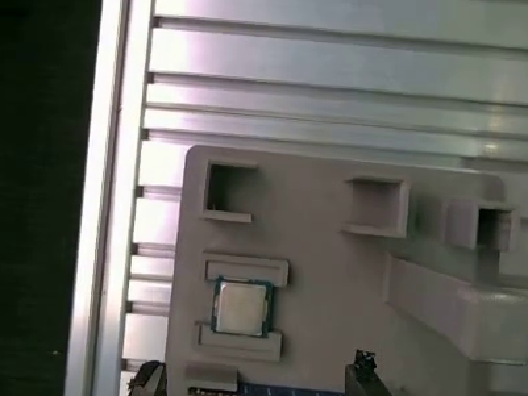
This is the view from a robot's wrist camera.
How far off is the small square silver-topped cpu at pixel (242, 300) from whoever took this picture in cm? Round it. Just the number. 34
Would the small square silver-topped cpu at pixel (242, 300) go between two walls 2 cm apart? no
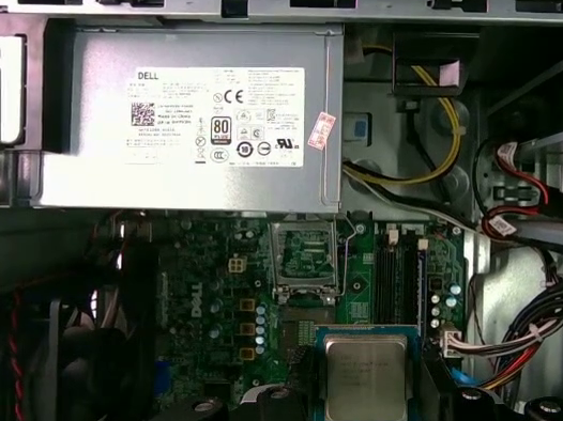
How far off is the grey power supply box at pixel (215, 117) from whoever took this picture in cm? Round it. Just the number. 18
Would the grey power supply box at pixel (215, 117) go between two walls 3 cm apart? no
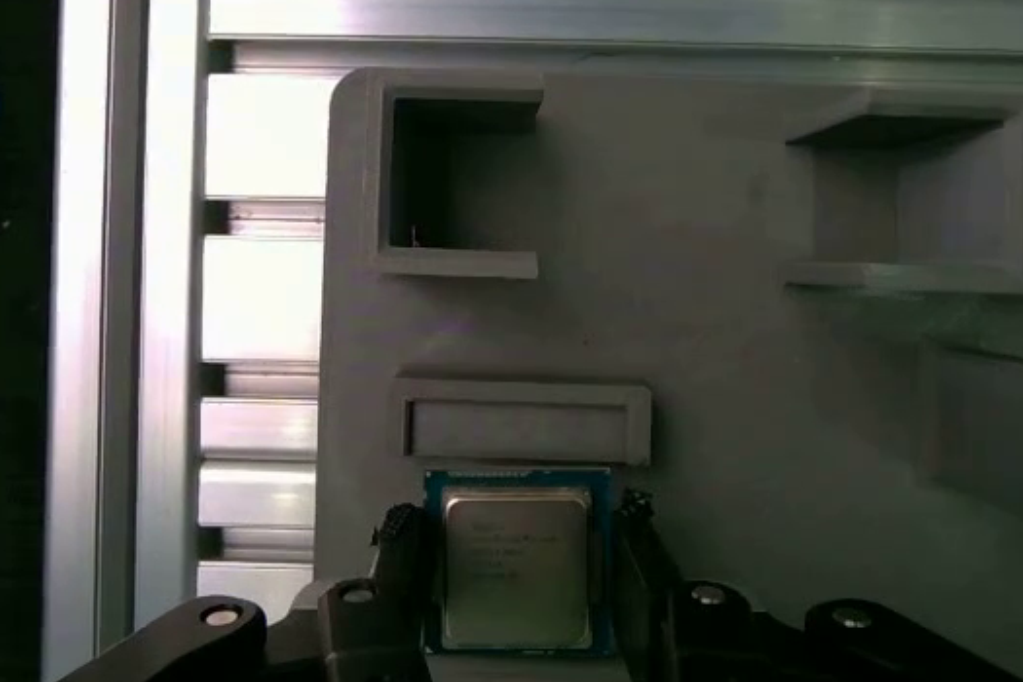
How far off is the small square silver-topped cpu at pixel (515, 542) from whoever took this picture in cm? Round it. Just the number. 15
